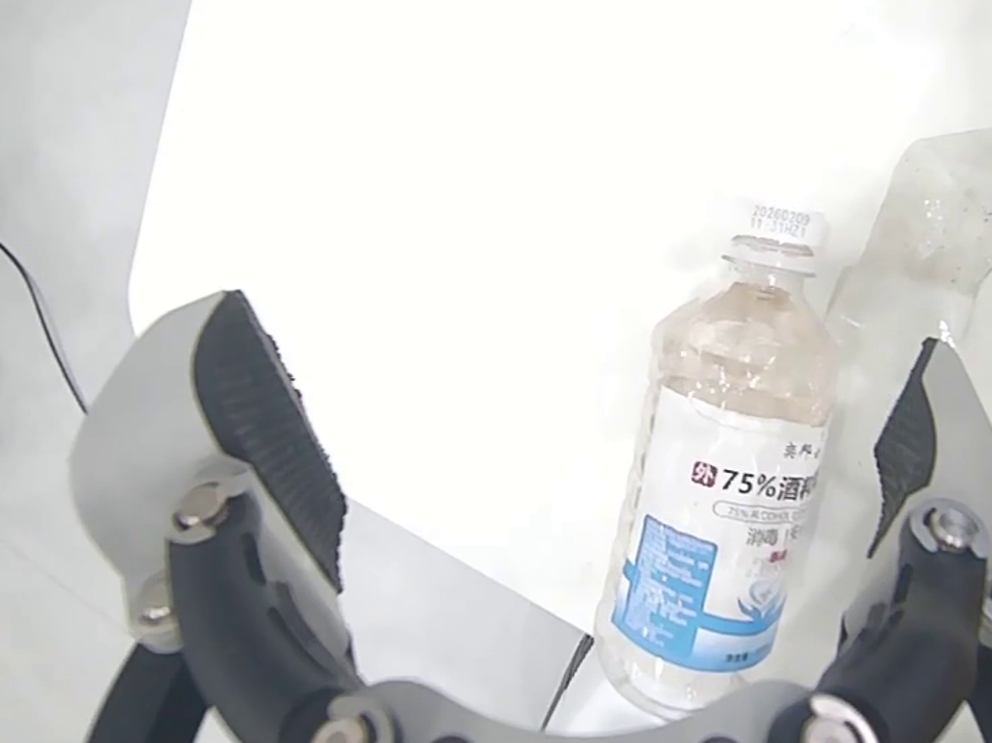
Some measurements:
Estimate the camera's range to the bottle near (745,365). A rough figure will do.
roughly 20 cm
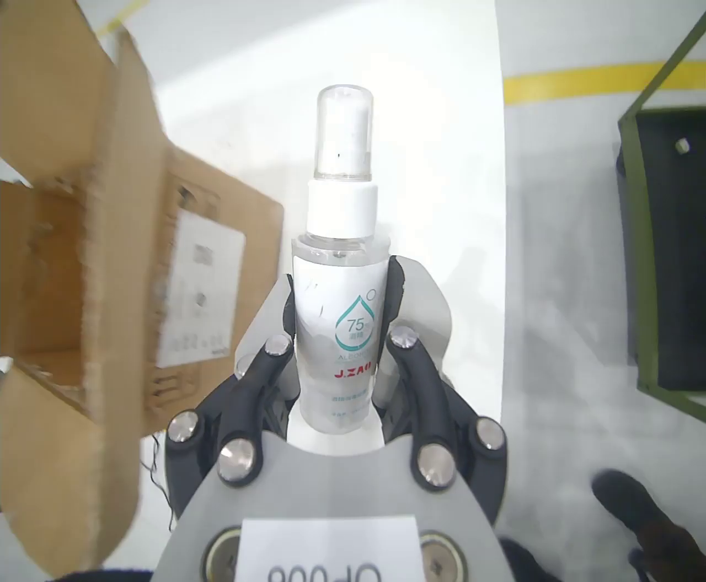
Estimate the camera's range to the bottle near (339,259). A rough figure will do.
roughly 9 cm
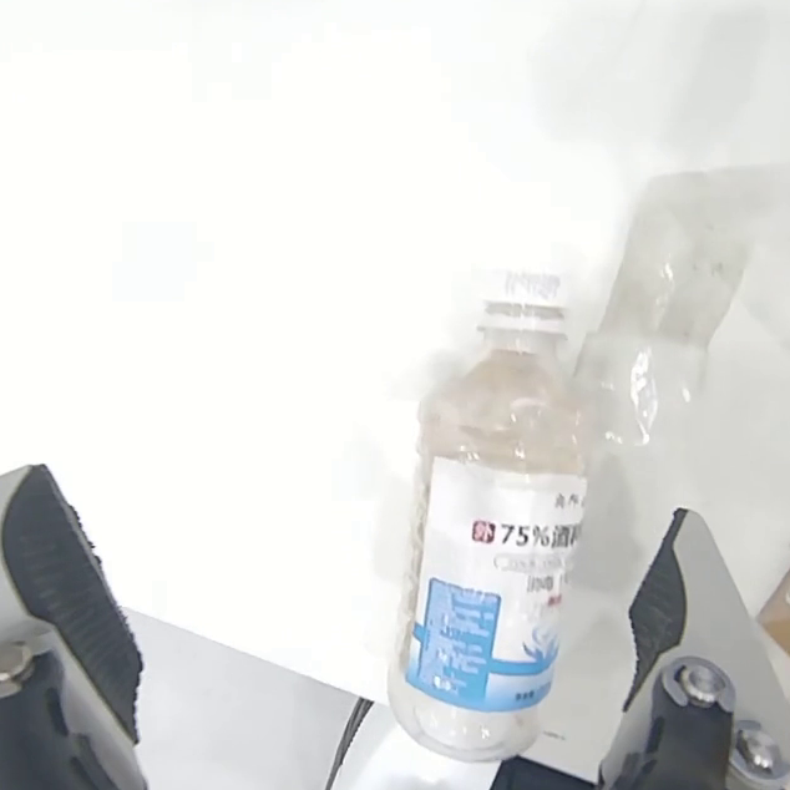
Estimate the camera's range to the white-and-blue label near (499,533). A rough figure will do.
roughly 20 cm
